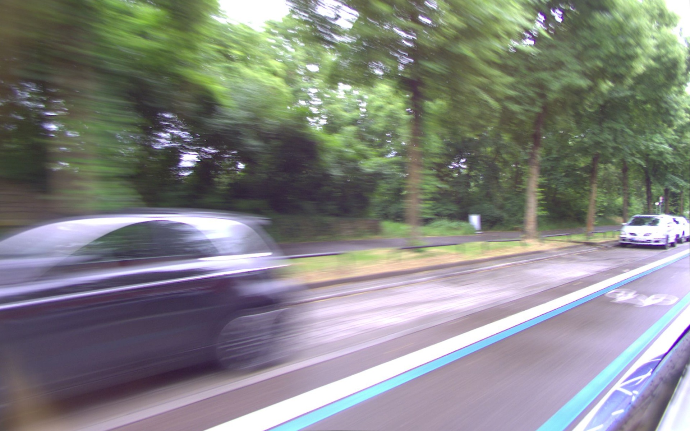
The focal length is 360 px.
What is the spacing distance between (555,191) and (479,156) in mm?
12524

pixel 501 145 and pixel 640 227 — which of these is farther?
pixel 501 145

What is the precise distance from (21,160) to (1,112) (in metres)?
2.12

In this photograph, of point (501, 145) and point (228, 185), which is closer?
point (228, 185)

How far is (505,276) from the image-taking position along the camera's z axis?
8.57 metres

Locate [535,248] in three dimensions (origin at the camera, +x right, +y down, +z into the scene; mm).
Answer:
(7143, 1310, 13043)

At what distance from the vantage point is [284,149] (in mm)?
12733

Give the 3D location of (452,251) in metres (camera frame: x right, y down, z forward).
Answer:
(3.31, 1.15, 10.51)

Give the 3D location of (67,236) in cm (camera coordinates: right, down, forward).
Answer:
(-201, 18, 262)

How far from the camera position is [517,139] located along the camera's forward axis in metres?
17.9

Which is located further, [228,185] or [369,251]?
[228,185]

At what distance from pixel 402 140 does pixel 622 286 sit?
6.72 metres

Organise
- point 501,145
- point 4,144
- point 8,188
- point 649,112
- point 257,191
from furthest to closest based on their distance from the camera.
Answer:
point 501,145, point 649,112, point 257,191, point 4,144, point 8,188

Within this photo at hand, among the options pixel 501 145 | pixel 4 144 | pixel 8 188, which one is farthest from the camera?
pixel 501 145

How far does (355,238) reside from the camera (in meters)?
14.9

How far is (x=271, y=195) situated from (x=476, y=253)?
819cm

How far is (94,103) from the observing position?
17.1 feet

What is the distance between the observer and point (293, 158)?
13664 millimetres

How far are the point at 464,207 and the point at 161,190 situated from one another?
78.1 feet

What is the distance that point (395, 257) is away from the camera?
29.9 feet

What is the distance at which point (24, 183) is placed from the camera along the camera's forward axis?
8840 mm

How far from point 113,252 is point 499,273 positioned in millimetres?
8193

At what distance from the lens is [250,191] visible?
1357 centimetres
